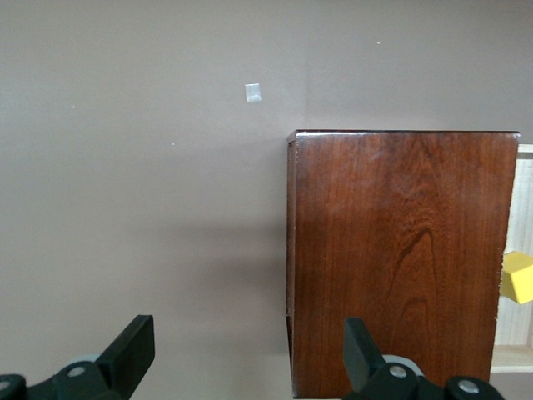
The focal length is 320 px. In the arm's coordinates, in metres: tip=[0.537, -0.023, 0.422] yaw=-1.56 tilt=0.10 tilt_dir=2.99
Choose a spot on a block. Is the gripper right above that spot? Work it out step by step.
Block: pixel (517, 274)
Going straight down, the gripper lands at: (267, 194)
Offset right in the image ≈ 0.346 m
Offset up in the image ≈ -0.091 m
Image right, in the arm's axes = (cos(yaw), sin(yaw)) = (cos(-1.56), sin(-1.56)) = (0.011, -1.000)
Image up, in the arm's axes = (-sin(yaw), cos(yaw)) = (1.000, 0.011)
Move = offset right × image right + offset up × image up = 0.346 × (0.011, -1.000) + (-0.091) × (1.000, 0.011) = (-0.087, -0.347) m
Goal = tip + move = (0.537, -0.023) + (-0.087, -0.347) = (0.450, -0.370) m
Distance to move = √((-0.087)² + (-0.347)²) = 0.358 m
Lined up (within 0.02 m)? 0.358 ≥ 0.02, so no
